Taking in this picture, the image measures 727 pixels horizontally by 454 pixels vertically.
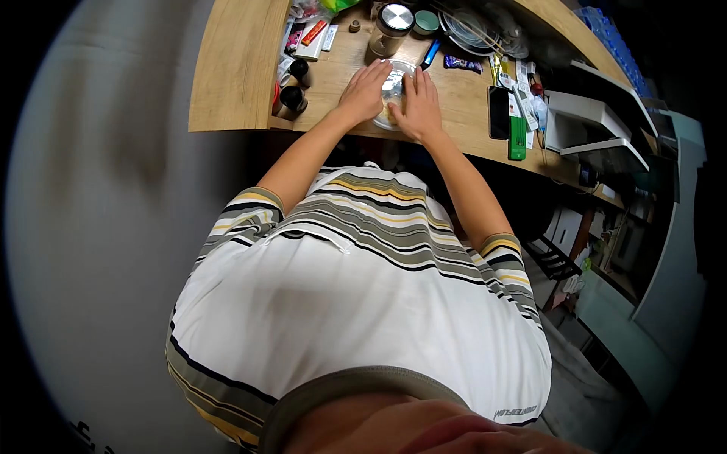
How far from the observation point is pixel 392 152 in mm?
1230

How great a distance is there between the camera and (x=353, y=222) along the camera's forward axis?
0.26 metres

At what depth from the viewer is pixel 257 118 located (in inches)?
12.50

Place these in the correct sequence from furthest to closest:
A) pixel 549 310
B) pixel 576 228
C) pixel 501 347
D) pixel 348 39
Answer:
pixel 549 310 → pixel 576 228 → pixel 348 39 → pixel 501 347

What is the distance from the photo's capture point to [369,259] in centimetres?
21.7

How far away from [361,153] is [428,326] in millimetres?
1068

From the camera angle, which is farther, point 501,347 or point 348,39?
point 348,39

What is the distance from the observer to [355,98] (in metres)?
0.40

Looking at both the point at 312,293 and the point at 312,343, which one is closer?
the point at 312,343

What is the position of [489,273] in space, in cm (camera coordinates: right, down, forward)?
(18.0, 7.2, 27.9)

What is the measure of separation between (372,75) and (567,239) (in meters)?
1.61

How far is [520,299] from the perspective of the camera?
236 mm

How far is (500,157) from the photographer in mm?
598

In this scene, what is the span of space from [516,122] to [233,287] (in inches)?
31.12

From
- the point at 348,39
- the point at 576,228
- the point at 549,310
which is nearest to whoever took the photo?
the point at 348,39

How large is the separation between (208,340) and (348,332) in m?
0.12

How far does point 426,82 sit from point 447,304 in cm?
45.8

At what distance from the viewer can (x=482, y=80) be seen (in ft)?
1.67

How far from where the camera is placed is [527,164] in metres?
0.62

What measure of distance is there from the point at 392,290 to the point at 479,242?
0.26 metres

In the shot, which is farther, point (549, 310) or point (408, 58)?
point (549, 310)

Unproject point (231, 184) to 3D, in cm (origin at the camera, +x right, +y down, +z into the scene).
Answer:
(-61.4, -17.7, 99.2)

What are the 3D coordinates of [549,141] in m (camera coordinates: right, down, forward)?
(0.637, -0.265, 0.545)
